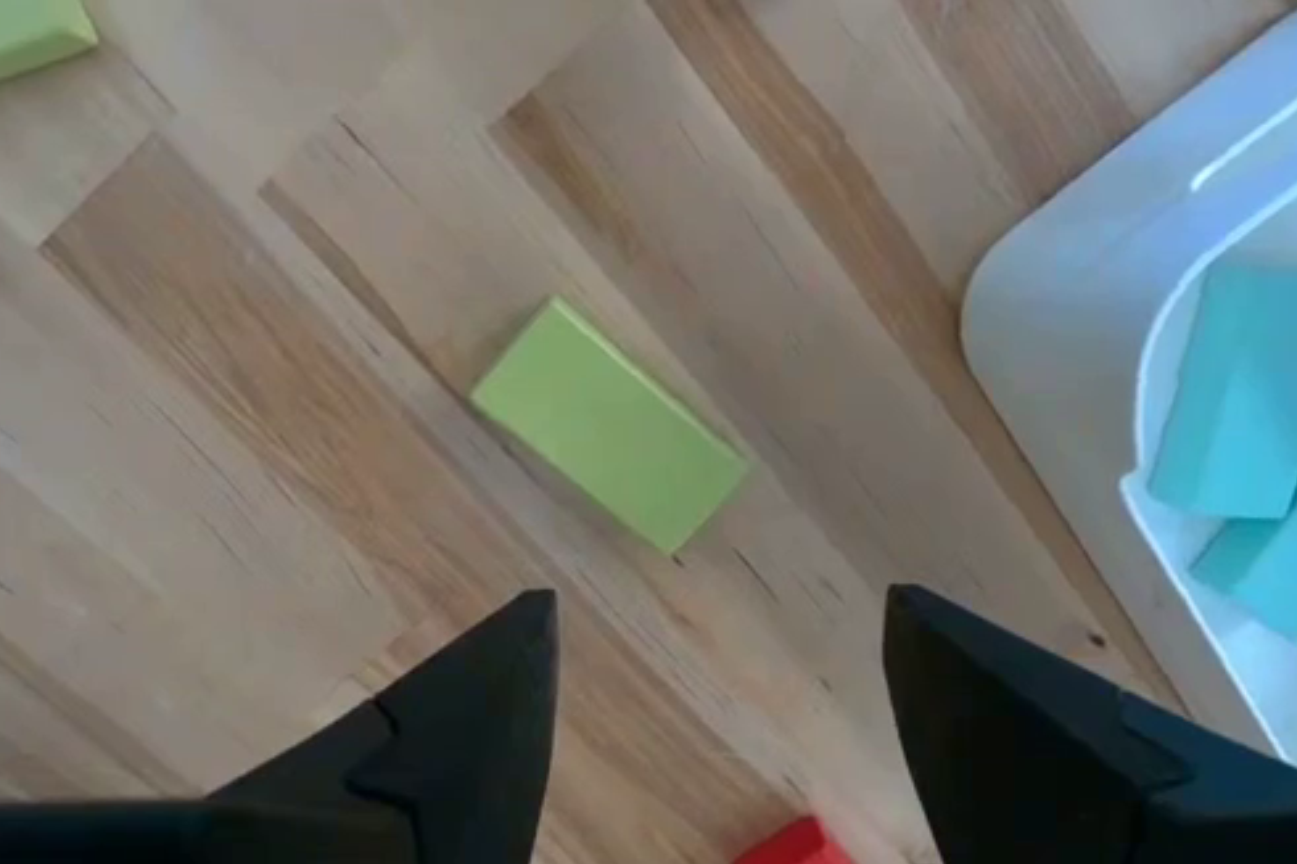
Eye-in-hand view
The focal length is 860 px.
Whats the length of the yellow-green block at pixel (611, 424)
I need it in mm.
61
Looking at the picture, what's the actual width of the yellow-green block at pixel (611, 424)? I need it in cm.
3.0
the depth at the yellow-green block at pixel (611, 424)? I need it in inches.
7.7
